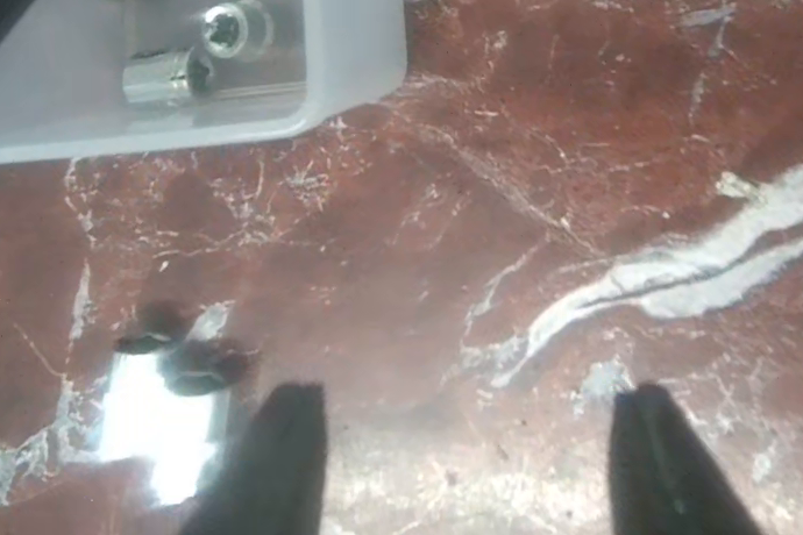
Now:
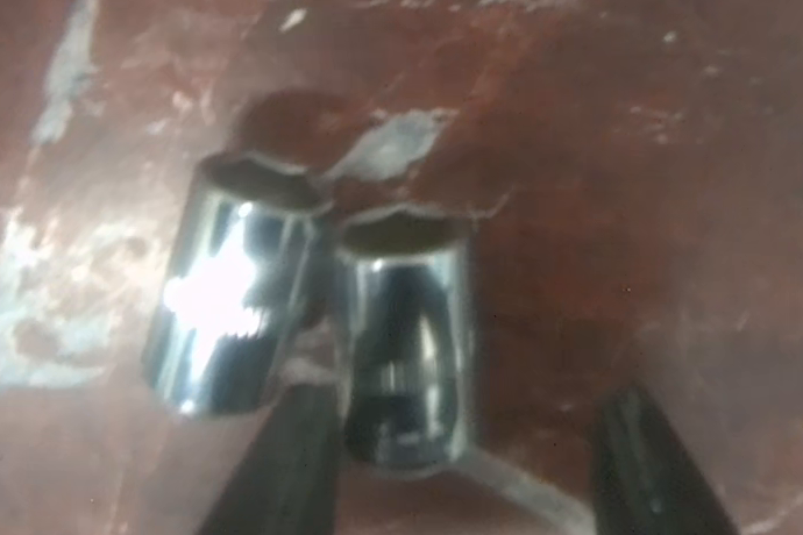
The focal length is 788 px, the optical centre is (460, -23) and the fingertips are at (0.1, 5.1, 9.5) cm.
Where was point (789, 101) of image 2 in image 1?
[383, 273]
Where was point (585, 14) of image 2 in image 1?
[283, 243]
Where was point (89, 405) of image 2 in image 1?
[98, 471]
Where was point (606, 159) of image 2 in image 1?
[304, 316]
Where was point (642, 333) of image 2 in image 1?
[334, 410]
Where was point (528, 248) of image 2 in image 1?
[275, 368]
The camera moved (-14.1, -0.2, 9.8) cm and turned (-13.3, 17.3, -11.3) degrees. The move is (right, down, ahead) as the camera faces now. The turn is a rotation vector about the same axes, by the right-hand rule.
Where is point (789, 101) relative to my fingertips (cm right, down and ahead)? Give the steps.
In image 1: (383, 273)
Lens distortion: small
With the camera's turn undone = (383, 273) rotated by (13.3, -17.3, 11.3) degrees = (98, 49)
Shift in x = 98 - 789 = -691 px
Pixels from centre = 98 - 460 = -362 px
Depth = (focal length * move right - pixels from centre * move ahead) / shift = (788 * (-14.1) - (-362) * 9.8) / (-691) = (-11110.8 - (-3547.6)) / (-691) = -7563.2 / (-691) = 10.9 cm
Right of the camera = (x - centre x) * depth / focal length = (789 - 460) * 10.9 / 788 = 4.6 cm
Down from the camera = (y - centre y) * depth / focal length = (101 - (-23)) * 10.9 / 788 = 1.7 cm
From the fingertips = (right, down, depth) - fingertips = (4.6, 1.7, 10.9) - (0.1, 5.1, 9.5) = (4.5, -3.4, 1.4) cm
Would the fingertips close on that exact spot? no
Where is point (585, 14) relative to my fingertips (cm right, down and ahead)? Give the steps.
In image 1: (283, 243)
Lens distortion: small
With the camera's turn undone = (283, 243) rotated by (13.3, -17.3, 11.3) degrees = (-15, 5)
Shift in x = -15 - 585 = -600 px
Pixels from centre = -15 - 460 = -475 px
Depth = (focal length * move right - pixels from centre * move ahead) / shift = (788 * (-14.1) - (-475) * 9.8) / (-600) = (-11110.8 - (-4655)) / (-600) = -6455.8 / (-600) = 10.8 cm
Right of the camera = (x - centre x) * depth / focal length = (585 - 460) * 10.8 / 788 = 1.7 cm
Down from the camera = (y - centre y) * depth / focal length = (14 - (-23)) * 10.8 / 788 = 0.5 cm
From the fingertips = (right, down, depth) - fingertips = (1.7, 0.5, 10.8) - (0.1, 5.1, 9.5) = (1.6, -4.6, 1.3) cm
Would the fingertips close on that exact spot? no
